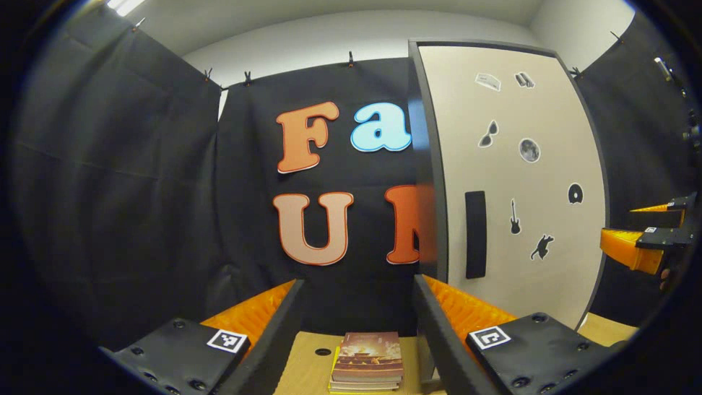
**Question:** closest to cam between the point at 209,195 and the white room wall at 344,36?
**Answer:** point at 209,195

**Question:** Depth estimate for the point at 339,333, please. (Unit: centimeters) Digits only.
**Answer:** 78.5

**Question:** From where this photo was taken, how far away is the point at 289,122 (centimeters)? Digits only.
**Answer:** 87.0

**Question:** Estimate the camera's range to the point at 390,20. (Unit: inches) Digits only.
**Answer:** 53.3

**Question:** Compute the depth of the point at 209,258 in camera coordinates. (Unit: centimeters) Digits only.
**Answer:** 75.5

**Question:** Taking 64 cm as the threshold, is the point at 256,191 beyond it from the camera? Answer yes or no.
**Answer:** Yes.

